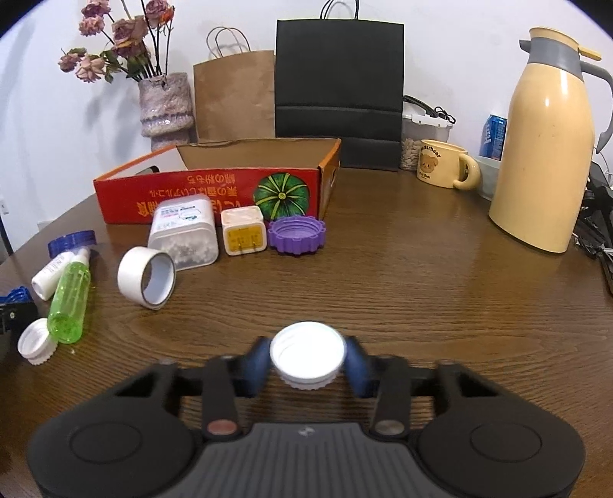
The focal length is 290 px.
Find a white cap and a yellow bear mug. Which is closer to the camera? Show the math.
White cap: pixel (307, 351), depth ≈ 13.6 cm
Yellow bear mug: pixel (443, 163), depth ≈ 44.2 cm
Compare the depths: 13.6 < 44.2
Answer: white cap
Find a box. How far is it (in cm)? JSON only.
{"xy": [288, 177], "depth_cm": 26.5}
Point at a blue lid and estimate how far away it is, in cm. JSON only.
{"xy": [79, 239], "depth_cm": 24.1}
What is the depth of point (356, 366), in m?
0.11
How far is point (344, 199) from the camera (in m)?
0.39
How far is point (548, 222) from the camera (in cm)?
26.2
